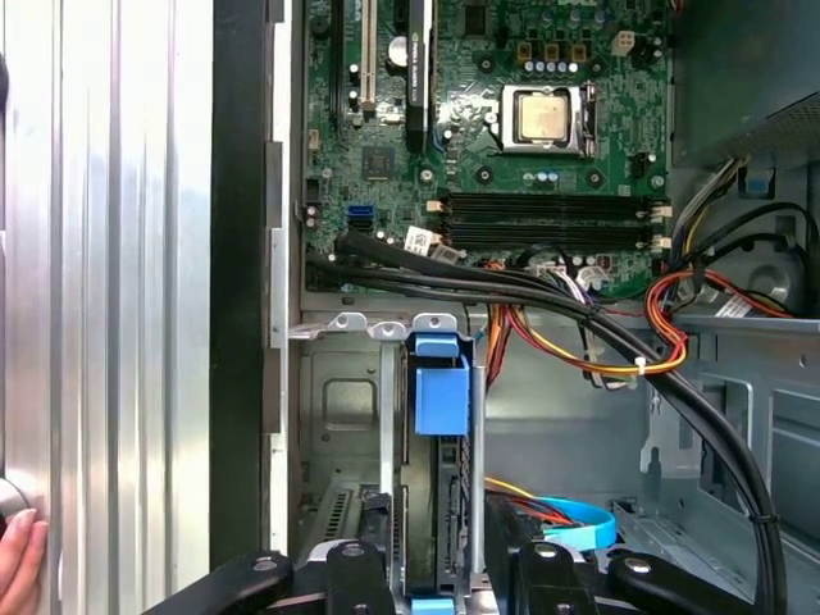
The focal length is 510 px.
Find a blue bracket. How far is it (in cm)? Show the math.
Location: (442, 387)
Edge pixels: (442, 335), (442, 434)
Size in the image = 434 - 335 = 99 px
True size ~ 3.9 cm
Distance = focal length * true size / size in the image = 510 * 3.9 / 99 = 20.1 cm
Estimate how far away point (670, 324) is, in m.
0.326
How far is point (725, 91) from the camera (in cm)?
29.7
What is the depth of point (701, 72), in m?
0.322
